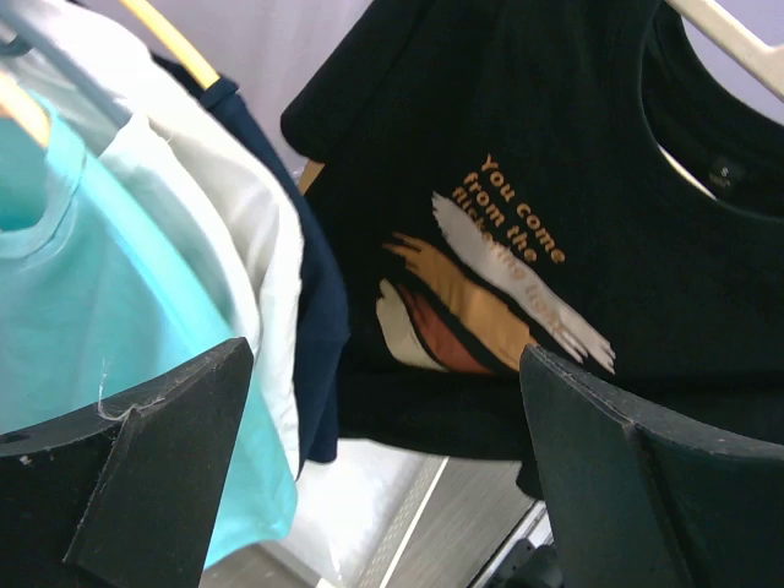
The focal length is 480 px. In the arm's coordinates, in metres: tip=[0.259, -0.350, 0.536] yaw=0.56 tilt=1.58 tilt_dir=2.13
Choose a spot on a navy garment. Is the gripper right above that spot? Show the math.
Navy garment: at (322, 325)
Spot straight below the gripper: (256, 531)
Gap right in the picture: about 0.010 m
Gap up in the picture: about 0.112 m
Picture right, in the arm's axes = (cos(yaw), sin(yaw)) = (cos(0.56), sin(0.56)) = (0.847, 0.531)
Picture up, in the arm's axes = (-sin(yaw), cos(yaw)) = (-0.531, 0.847)
Move = gap right * picture right + gap up * picture up = 0.010 * (0.847, 0.531) + 0.112 * (-0.531, 0.847) = (-0.051, 0.100) m
Goal = tip + move = (0.259, -0.350) + (-0.051, 0.100) = (0.208, -0.250) m
Length of the move = sqrt((-0.051)^2 + 0.100^2) = 0.112 m
Lined up (within 0.02 m)? 0.112 >= 0.02, so no
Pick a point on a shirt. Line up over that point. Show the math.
Shirt: at (246, 195)
Spot straight below the gripper: (256, 531)
Gap right in the picture: about -0.057 m
Gap up in the picture: about 0.125 m
Picture right, in the arm's axes = (cos(yaw), sin(yaw)) = (cos(0.56), sin(0.56)) = (0.847, 0.531)
Picture up, in the arm's axes = (-sin(yaw), cos(yaw)) = (-0.531, 0.847)
Move = gap right * picture right + gap up * picture up = -0.057 * (0.847, 0.531) + 0.125 * (-0.531, 0.847) = (-0.115, 0.076) m
Goal = tip + move = (0.259, -0.350) + (-0.115, 0.076) = (0.144, -0.274) m
Length of the move = sqrt((-0.115)^2 + 0.076^2) = 0.138 m
Lined up before the move (within 0.02 m)? 0.138 >= 0.02, so no
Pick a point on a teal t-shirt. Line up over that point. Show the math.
Teal t-shirt: at (104, 309)
Spot straight below the gripper: (256, 531)
Gap right in the picture: about -0.111 m
Gap up in the picture: about 0.070 m
Picture right, in the arm's axes = (cos(yaw), sin(yaw)) = (cos(0.56), sin(0.56)) = (0.847, 0.531)
Picture up, in the arm's axes = (-sin(yaw), cos(yaw)) = (-0.531, 0.847)
Move = gap right * picture right + gap up * picture up = -0.111 * (0.847, 0.531) + 0.070 * (-0.531, 0.847) = (-0.131, 0.000) m
Goal = tip + move = (0.259, -0.350) + (-0.131, 0.000) = (0.128, -0.350) m
Length of the move = sqrt((-0.131)^2 + 0.000^2) = 0.131 m
Lined up before the move (within 0.02 m)? 0.131 >= 0.02, so no
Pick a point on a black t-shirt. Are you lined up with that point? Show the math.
Black t-shirt: at (502, 205)
Spot straight below the gripper: (256, 531)
Gap right in the picture: about 0.096 m
Gap up in the picture: about 0.163 m
Picture right, in the arm's axes = (cos(yaw), sin(yaw)) = (cos(0.56), sin(0.56)) = (0.847, 0.531)
Picture up, in the arm's axes = (-sin(yaw), cos(yaw)) = (-0.531, 0.847)
Move = gap right * picture right + gap up * picture up = 0.096 * (0.847, 0.531) + 0.163 * (-0.531, 0.847) = (-0.005, 0.189) m
Goal = tip + move = (0.259, -0.350) + (-0.005, 0.189) = (0.254, -0.161) m
Length of the move = sqrt((-0.005)^2 + 0.189^2) = 0.189 m
Lined up (within 0.02 m)? 0.189 >= 0.02, so no
